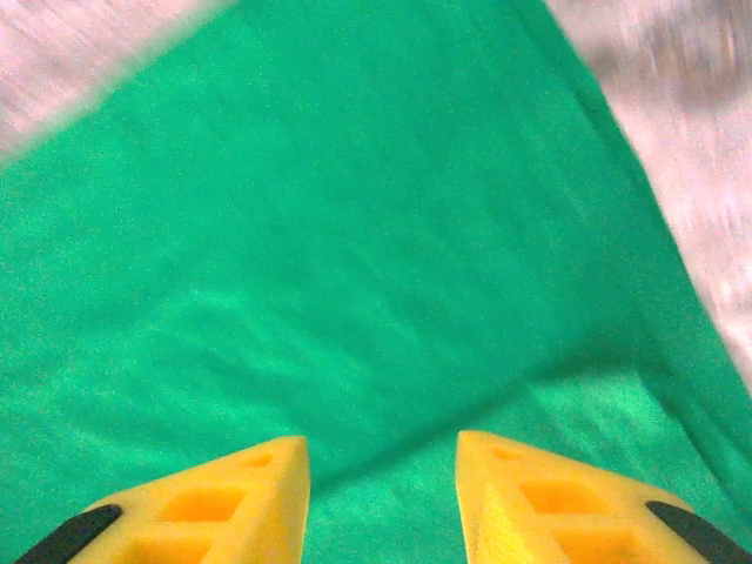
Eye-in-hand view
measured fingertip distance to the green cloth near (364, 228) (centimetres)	11.4
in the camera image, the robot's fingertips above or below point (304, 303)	below
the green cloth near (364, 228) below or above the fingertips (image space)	above
